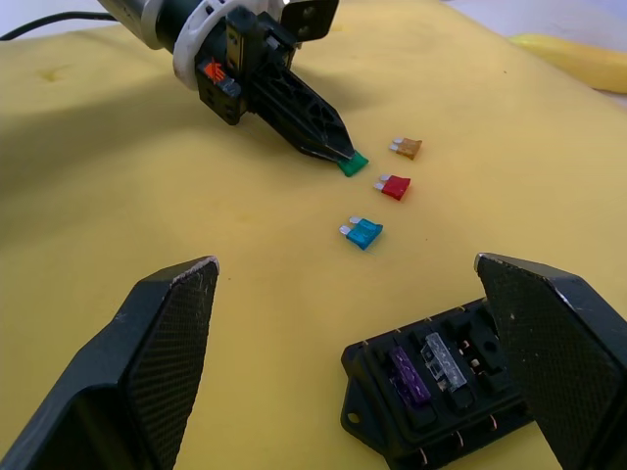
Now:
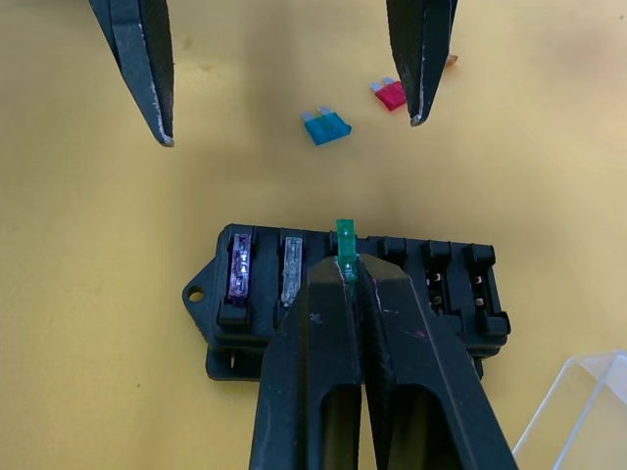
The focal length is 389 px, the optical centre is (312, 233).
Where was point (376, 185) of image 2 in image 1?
[423, 264]
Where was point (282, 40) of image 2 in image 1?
[289, 175]
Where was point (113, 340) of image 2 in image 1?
out of view
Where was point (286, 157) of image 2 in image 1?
[346, 269]
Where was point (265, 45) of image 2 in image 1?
[278, 184]
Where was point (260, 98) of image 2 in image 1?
[299, 229]
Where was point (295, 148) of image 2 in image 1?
[348, 259]
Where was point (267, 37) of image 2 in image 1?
[277, 177]
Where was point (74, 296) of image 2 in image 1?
[250, 463]
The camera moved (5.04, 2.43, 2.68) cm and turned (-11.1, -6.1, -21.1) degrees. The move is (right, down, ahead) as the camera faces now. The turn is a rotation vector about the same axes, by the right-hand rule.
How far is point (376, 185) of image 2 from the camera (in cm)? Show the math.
In image 1: (423, 264)
Lens distortion: small
Without the rotation = (423, 264) rotated by (11.1, 6.1, 21.1) degrees = (462, 237)
Disparity in x = 462 - 376 = 86 px
Pixels from centre = 462 - 312 = 150 px
Depth = (focal length * move right - pixels from centre * move ahead) / disparity = (389 * 5.04 - 150 * 2.68) / 86 = (1960.56 - 402) / 86 = 1558.56 / 86 = 18.1 cm
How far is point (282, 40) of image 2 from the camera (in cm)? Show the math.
In image 1: (289, 175)
Lens distortion: small
Without the rotation = (289, 175) rotated by (11.1, 6.1, 21.1) degrees = (367, 99)
Disparity in x = 367 - 282 = 85 px
Pixels from centre = 367 - 312 = 55 px
Depth = (focal length * move right - pixels from centre * move ahead) / disparity = (389 * 5.04 - 55 * 2.68) / 85 = (1960.56 - 147.4) / 85 = 1813.16 / 85 = 21.3 cm
